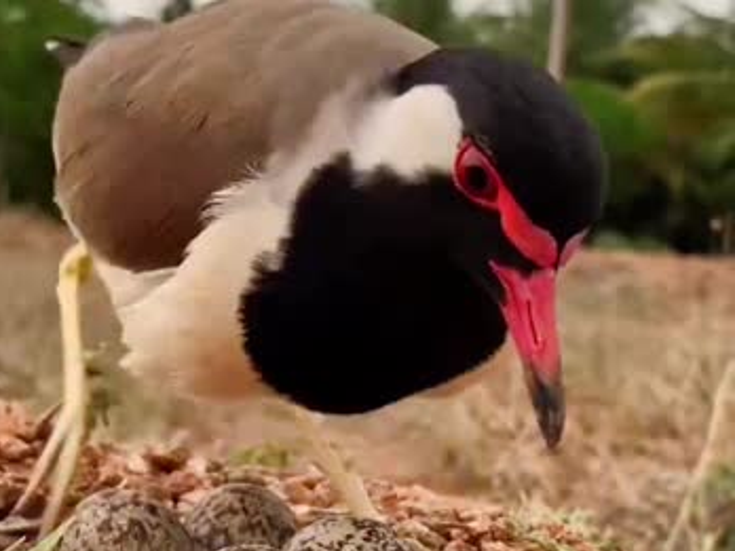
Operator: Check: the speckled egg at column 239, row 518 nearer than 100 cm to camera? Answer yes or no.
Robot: Yes.
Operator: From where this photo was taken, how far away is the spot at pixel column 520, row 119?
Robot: 68.0 cm.
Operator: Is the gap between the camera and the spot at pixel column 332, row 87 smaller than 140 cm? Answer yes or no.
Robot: Yes.
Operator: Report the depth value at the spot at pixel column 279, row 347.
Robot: 74.4 cm.
